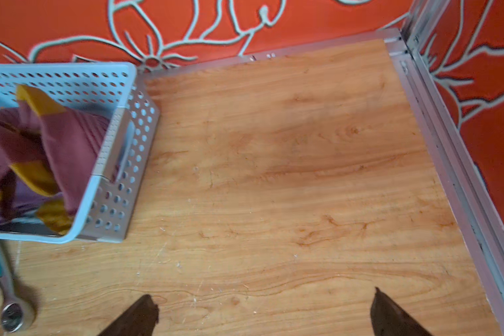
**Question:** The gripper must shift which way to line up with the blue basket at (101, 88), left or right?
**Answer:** left

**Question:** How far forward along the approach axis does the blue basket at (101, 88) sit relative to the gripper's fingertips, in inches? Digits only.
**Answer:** 11.1

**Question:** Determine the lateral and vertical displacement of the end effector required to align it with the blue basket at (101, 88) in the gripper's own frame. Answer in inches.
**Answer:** left 9.4 / up 2.0

